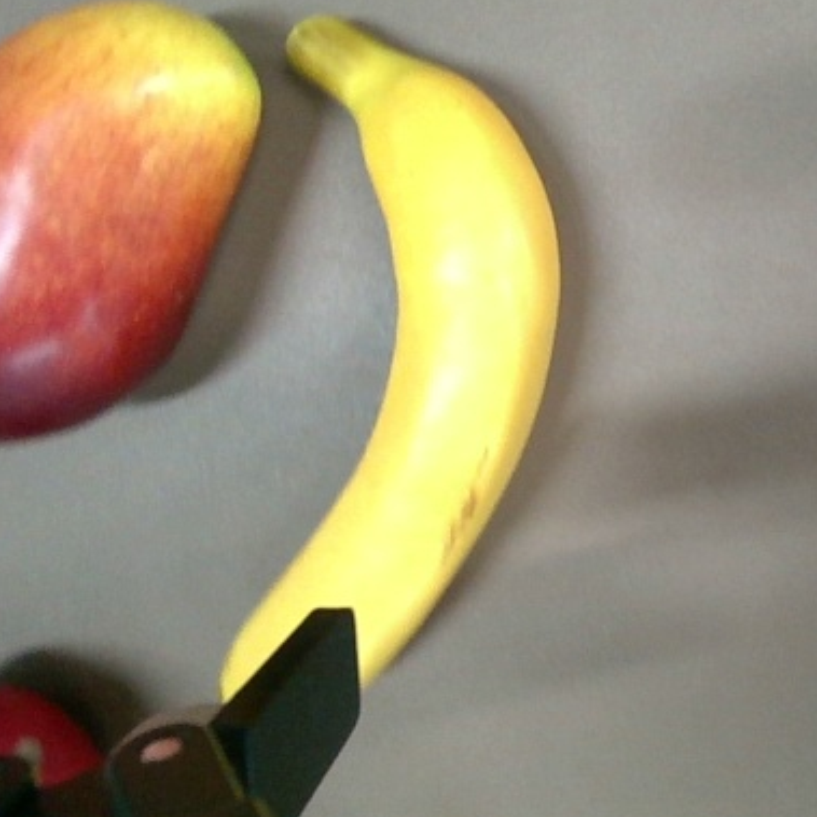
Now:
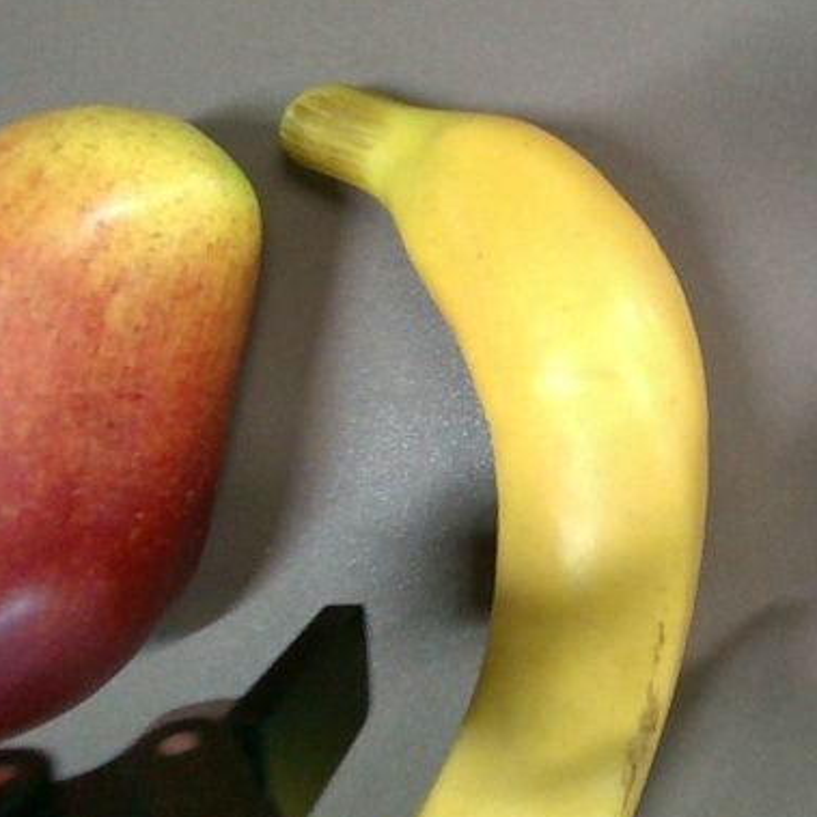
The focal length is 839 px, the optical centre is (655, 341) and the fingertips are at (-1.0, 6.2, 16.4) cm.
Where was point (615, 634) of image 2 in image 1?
[455, 448]
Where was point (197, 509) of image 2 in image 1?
[182, 308]
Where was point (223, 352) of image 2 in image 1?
[218, 201]
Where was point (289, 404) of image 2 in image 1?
[260, 246]
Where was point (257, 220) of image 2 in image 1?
[258, 111]
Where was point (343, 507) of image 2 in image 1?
[288, 331]
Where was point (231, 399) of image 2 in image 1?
[218, 235]
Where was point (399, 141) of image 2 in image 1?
[372, 74]
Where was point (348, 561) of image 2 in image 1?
[285, 371]
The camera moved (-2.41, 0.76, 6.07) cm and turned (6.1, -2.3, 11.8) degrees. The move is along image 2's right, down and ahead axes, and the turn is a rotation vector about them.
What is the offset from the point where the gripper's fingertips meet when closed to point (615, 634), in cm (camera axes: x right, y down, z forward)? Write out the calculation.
Match in image 1: (455, 448)
Lens distortion: small
Corrected for the turn = (455, 448) rotated by (-6.1, 2.3, -11.8) degrees = (522, 575)
Parallax in x = 522 − 615 = -93 px
Pixels from centre = 522 − 655 = -133 px
Depth = (focal length × move right − pixels from centre × move ahead) / parallax = (839 × (-2.41) − (-133) × 6.07) / (-93) = (-2021.99 − (-807.31)) / (-93) = -1214.68 / (-93) = 13.1 cm
Right of the camera = (x − centre x) × depth / focal length = (615 − 655) × 13.1 / 839 = -0.6 cm
Down from the camera = (y − centre y) × depth / focal length = (634 − 341) × 13.1 / 839 = 4.6 cm
From the fingertips = (right, down, depth) − fingertips = (-0.6, 4.6, 13.1) − (-1.0, 6.2, 16.4) = (0.4, -1.6, -3.3) cm
Is that point where the fingertips would close? no
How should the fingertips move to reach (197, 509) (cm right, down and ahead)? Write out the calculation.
Match in image 1: (182, 308)
Lens distortion: small
Corrected for the turn = (182, 308) rotated by (-6.1, 2.3, -11.8) degrees = (234, 489)
Parallax in x = 234 − 197 = 37 px
Pixels from centre = 234 − 655 = -421 px
Depth = (focal length × move right − pixels from centre × move ahead) / parallax = (839 × (-2.41) − (-421) × 6.07) / 37 = (-2021.99 − (-2555.47)) / 37 = 533.48 / 37 = 14.4 cm
Right of the camera = (x − centre x) × depth / focal length = (197 − 655) × 14.4 / 839 = -7.9 cm
Down from the camera = (y − centre y) × depth / focal length = (509 − 341) × 14.4 / 839 = 2.9 cm
From the fingertips = (right, down, depth) − fingertips = (-7.9, 2.9, 14.4) − (-1.0, 6.2, 16.4) = (-6.9, -3.3, -2.0) cm
Is that point where the fingertips would close? no
